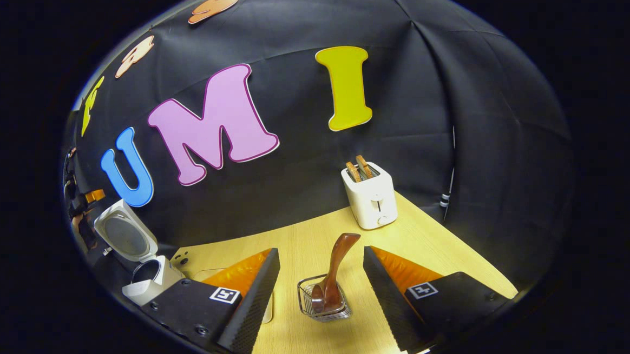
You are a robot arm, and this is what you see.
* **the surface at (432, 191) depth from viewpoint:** 57.5 cm
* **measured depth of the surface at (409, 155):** 55.2 cm
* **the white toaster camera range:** 41.9 cm
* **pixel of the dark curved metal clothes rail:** not in this picture
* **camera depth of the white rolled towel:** no white rolled towel visible
